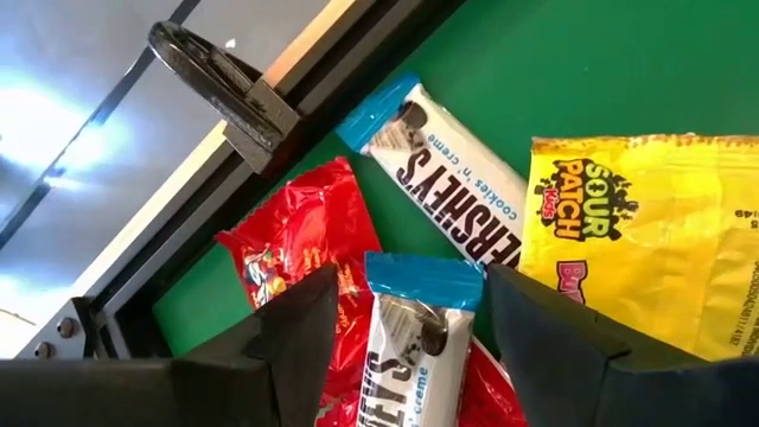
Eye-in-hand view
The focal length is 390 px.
Would moving the gripper right in the camera's view bring it closer to the yellow packet at (648, 239)?
A) yes B) no
A
If a gradient fades the image to black at its bottom edge, which of the blue-and-white bar at (404, 344) or the yellow packet at (648, 239) would be dimmed more?
A) the yellow packet B) the blue-and-white bar
B
If I want a cropped picture showing the red packet at (303, 243) without the yellow packet at (648, 239), should I cut from the right or left side?
A) left B) right
B
